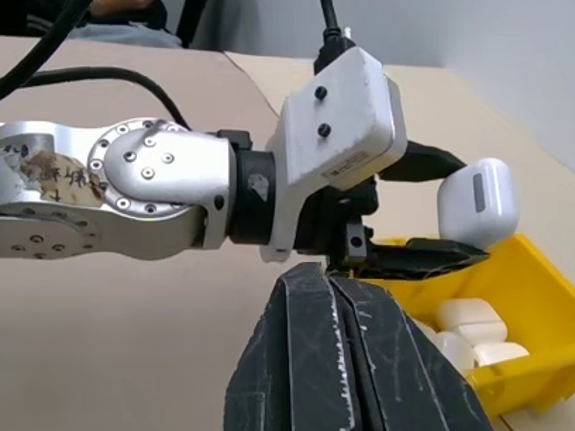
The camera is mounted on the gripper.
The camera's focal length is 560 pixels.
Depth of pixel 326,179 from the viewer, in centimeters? Approximately 24cm.
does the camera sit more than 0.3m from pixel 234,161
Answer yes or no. no
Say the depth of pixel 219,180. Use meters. About 0.25m.
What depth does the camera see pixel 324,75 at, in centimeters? About 24cm from the camera.
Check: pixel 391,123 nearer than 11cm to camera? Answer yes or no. no
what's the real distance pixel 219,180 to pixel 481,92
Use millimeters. It comes to 657mm.
